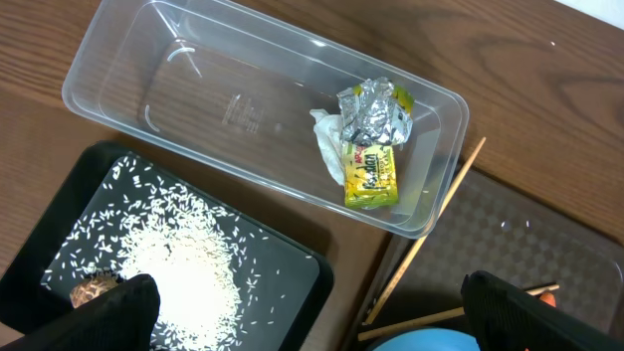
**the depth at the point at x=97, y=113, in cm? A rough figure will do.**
26 centimetres.

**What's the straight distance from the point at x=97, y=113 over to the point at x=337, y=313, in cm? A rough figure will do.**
30 centimetres.

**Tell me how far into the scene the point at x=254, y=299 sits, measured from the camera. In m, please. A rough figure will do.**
0.34 metres.

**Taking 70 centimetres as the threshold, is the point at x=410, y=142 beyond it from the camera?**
Nope.

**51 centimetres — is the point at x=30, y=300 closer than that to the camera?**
Yep.

